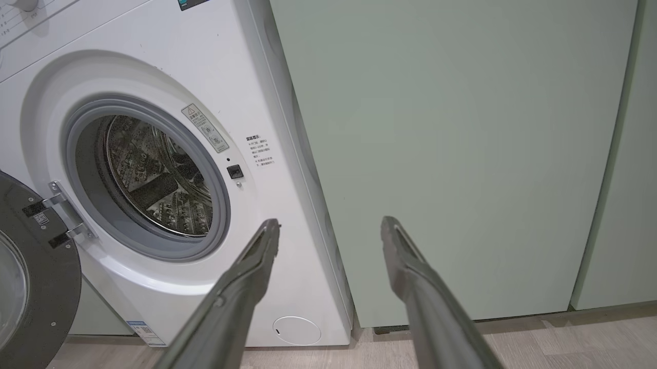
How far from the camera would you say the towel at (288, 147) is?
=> Not in view.
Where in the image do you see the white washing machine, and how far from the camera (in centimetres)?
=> (170, 56), 33.6 centimeters
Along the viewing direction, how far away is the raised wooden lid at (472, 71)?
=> No raised wooden lid in this image.
